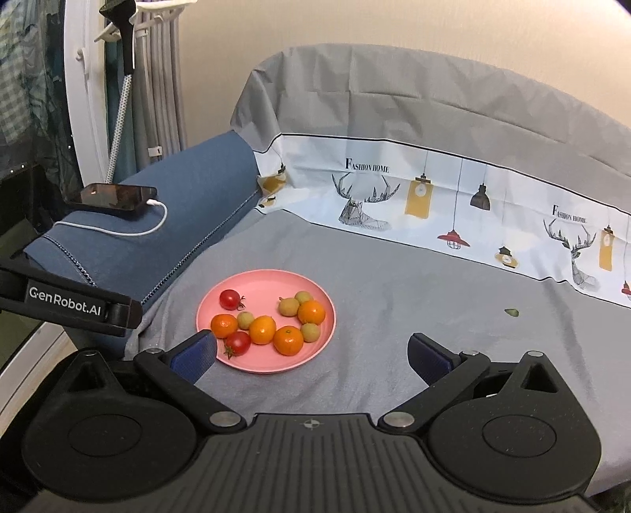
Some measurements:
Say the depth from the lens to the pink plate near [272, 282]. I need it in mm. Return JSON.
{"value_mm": 482}
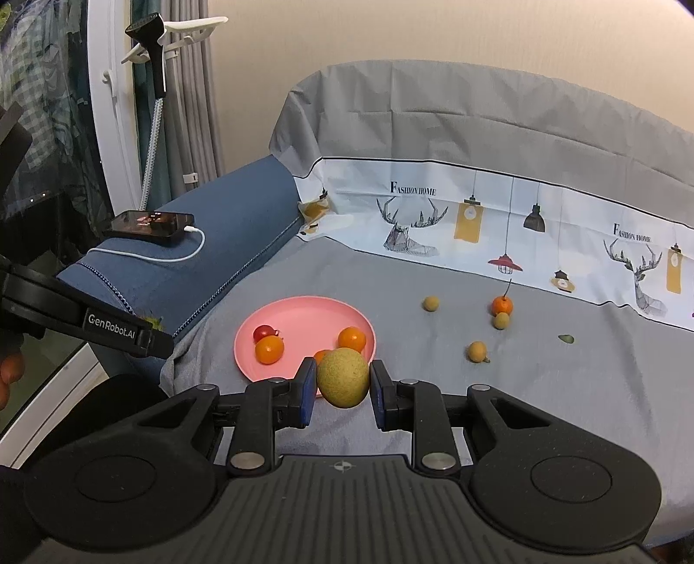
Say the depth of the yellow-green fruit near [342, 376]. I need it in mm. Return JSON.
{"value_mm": 126}
